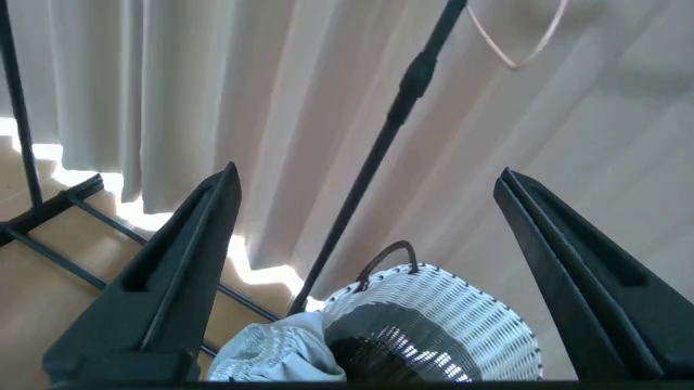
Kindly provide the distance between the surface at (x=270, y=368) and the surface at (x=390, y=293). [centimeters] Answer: 37
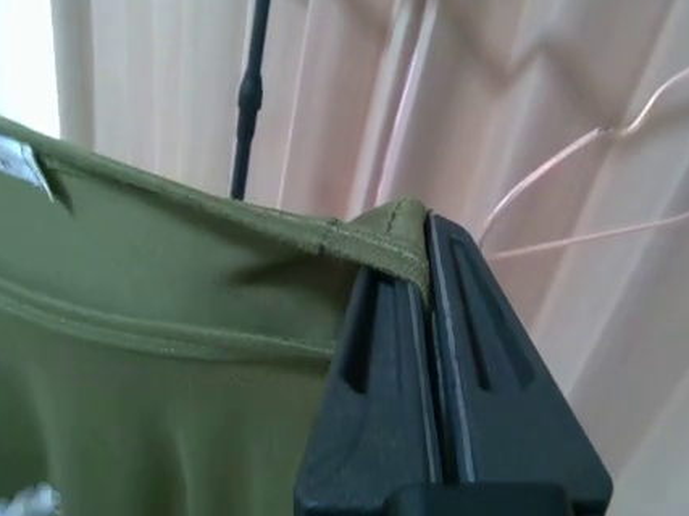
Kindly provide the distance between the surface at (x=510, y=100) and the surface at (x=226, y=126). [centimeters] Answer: 61
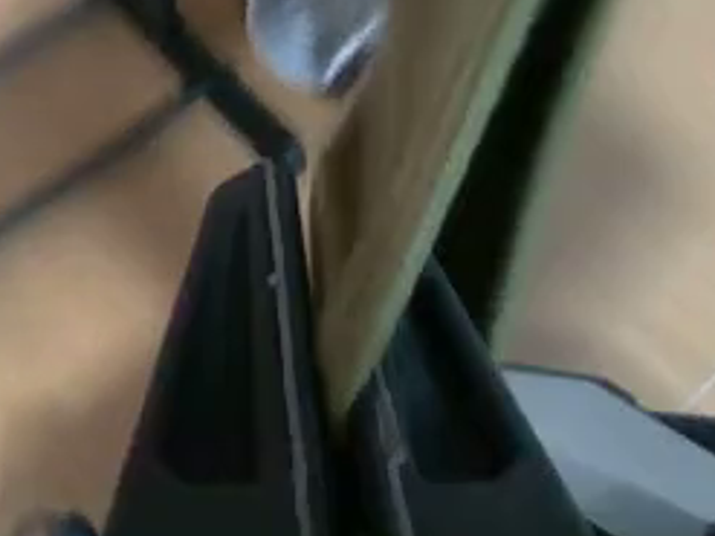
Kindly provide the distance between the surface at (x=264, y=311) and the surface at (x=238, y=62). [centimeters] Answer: 86
